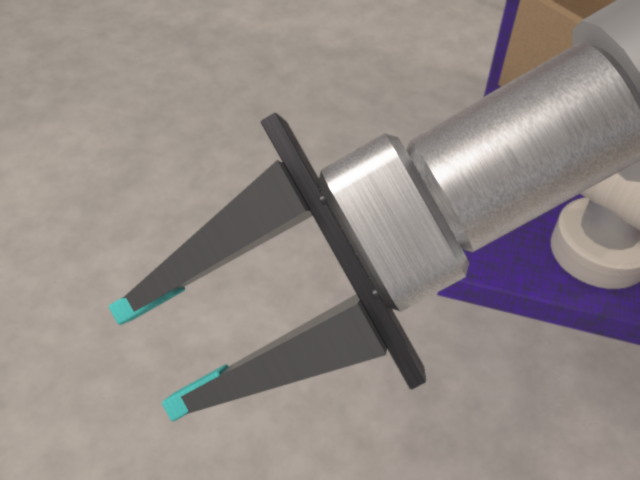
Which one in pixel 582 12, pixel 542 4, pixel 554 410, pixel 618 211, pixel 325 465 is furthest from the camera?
pixel 554 410

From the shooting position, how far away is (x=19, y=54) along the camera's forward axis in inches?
78.61

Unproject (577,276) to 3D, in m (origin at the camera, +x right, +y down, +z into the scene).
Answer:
(0.233, 0.033, 0.663)

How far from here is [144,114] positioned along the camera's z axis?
184.2 cm

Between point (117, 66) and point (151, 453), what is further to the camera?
point (117, 66)

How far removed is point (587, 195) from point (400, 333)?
453 millimetres

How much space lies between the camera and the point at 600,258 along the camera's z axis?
640 mm

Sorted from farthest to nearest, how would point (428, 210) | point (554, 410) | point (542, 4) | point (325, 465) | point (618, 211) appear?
1. point (554, 410)
2. point (325, 465)
3. point (542, 4)
4. point (618, 211)
5. point (428, 210)

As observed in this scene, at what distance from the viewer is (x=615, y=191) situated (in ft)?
1.967

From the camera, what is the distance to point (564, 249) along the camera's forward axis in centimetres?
66.3

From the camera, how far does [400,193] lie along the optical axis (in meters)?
0.226

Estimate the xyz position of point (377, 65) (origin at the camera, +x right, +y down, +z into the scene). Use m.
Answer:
(0.159, -0.482, 2.025)

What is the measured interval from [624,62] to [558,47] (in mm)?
604

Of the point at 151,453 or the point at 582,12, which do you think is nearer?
the point at 582,12

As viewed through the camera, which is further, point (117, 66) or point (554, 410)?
point (117, 66)

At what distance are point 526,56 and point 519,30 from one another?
0.097 ft

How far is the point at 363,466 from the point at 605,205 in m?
0.758

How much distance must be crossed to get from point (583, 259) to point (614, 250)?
2.9 cm

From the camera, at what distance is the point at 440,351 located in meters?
1.395

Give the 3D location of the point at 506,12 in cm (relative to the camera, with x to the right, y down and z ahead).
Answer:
(24.9, -30.4, 98.0)

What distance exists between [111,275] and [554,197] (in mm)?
1363

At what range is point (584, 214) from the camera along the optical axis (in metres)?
0.663

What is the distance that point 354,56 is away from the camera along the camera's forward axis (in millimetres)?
2050
